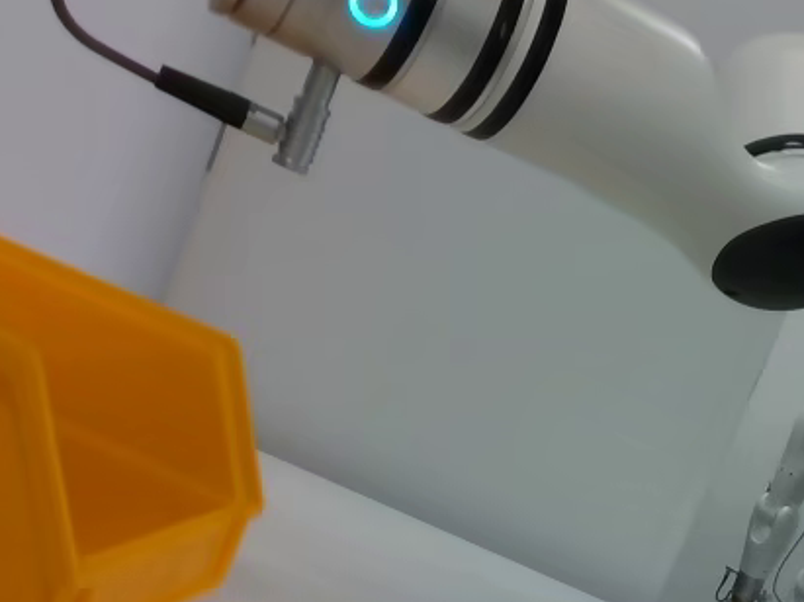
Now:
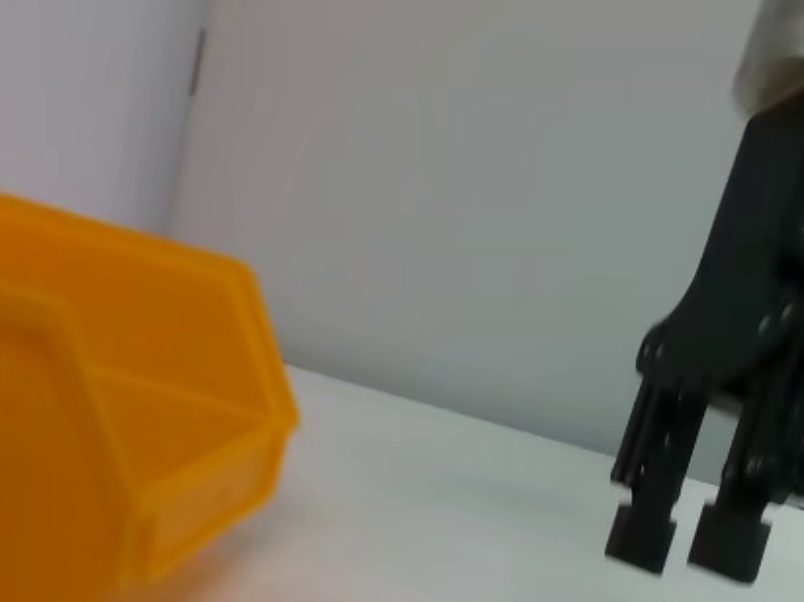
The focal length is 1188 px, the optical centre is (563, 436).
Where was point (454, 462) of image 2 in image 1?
[417, 573]
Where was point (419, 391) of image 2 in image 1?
[391, 497]
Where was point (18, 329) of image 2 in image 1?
out of view
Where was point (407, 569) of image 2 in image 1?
out of view
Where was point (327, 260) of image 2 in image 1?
[318, 353]
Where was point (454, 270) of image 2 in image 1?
[445, 380]
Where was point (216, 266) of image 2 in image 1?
[204, 338]
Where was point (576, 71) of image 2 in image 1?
[593, 202]
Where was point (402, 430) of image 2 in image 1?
[367, 534]
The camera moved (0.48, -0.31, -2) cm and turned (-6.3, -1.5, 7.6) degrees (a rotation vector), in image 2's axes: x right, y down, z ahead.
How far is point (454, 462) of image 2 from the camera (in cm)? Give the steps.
In image 1: (417, 573)
Lens distortion: small
Without the rotation = (417, 573) rotated by (6.3, 1.5, -7.6) degrees = (460, 458)
Disparity in x = 460 - 454 = 6 px, too small to triangulate
Depth by eye ~ 72.6 cm
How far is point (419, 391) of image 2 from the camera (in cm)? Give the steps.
In image 1: (391, 497)
Lens distortion: small
Without the rotation = (391, 497) rotated by (6.3, 1.5, -7.6) degrees = (424, 387)
Disparity in x = 424 - 419 = 5 px, too small to triangulate
Depth by eye ~ 86.8 cm
